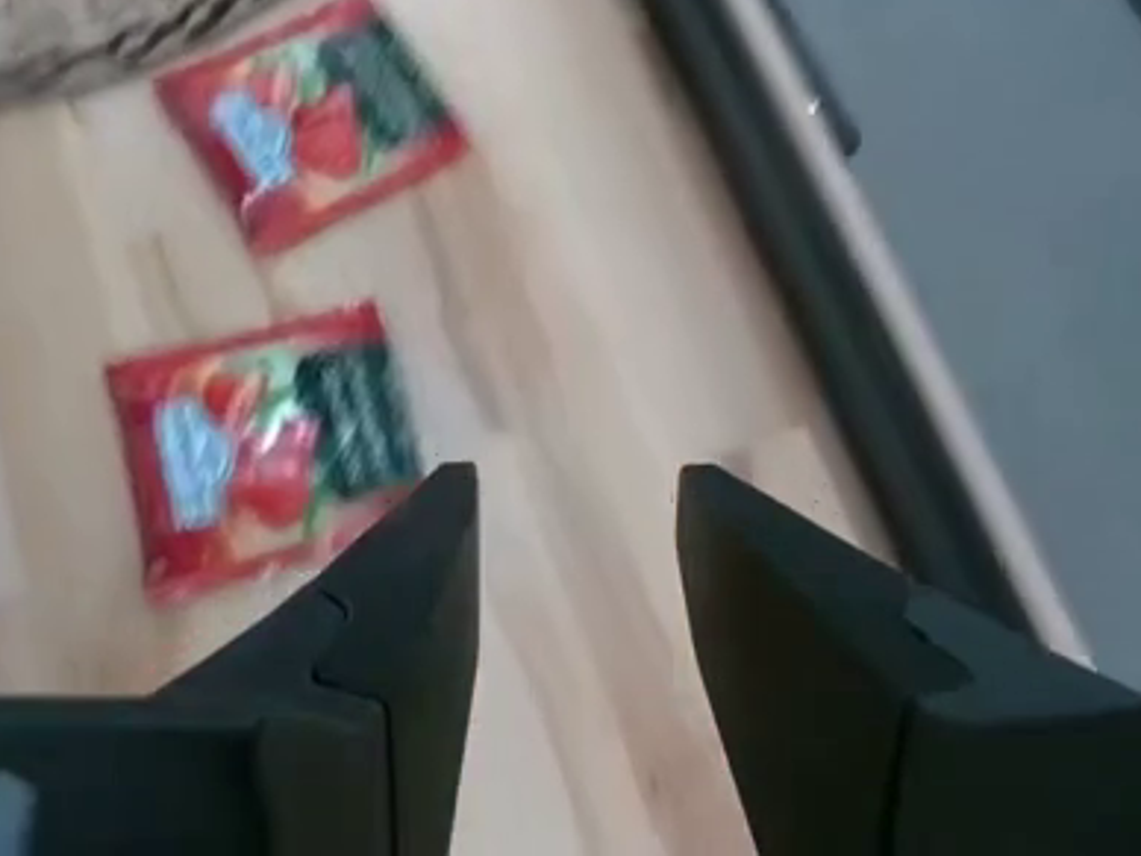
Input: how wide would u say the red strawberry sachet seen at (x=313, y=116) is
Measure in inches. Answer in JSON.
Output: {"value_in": 2.8}
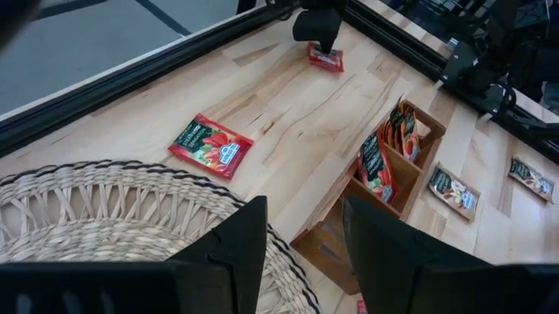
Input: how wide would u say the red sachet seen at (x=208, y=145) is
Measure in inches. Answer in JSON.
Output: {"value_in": 2.9}
